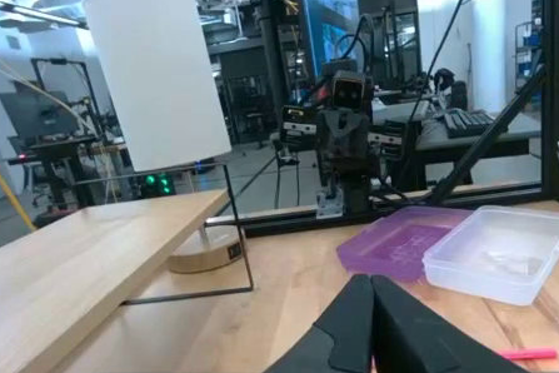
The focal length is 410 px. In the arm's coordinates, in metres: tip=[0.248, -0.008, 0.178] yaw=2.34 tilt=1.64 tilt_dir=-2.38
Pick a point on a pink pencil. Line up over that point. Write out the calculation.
Pink pencil: pixel (535, 353)
Spot straight below the gripper: below the picture
Offset right in the picture: about 0.141 m
Offset up in the picture: about 0.207 m
Picture right, in the arm's axes = (cos(yaw), sin(yaw)) = (cos(2.34), sin(2.34)) = (-0.696, 0.718)
Picture up, in the arm's axes = (-sin(yaw), cos(yaw)) = (-0.718, -0.696)
Move = offset right * picture right + offset up * picture up = 0.141 * (-0.696, 0.718) + 0.207 * (-0.718, -0.696) = (-0.247, -0.043) m
Goal = tip + move = (0.248, -0.008) + (-0.247, -0.043) = (0.001, -0.051) m
Distance to move = sqrt((-0.247)^2 + (-0.043)^2) = 0.251 m
Lined up to begin with (within 0.02 m)? 0.251 >= 0.02, so no
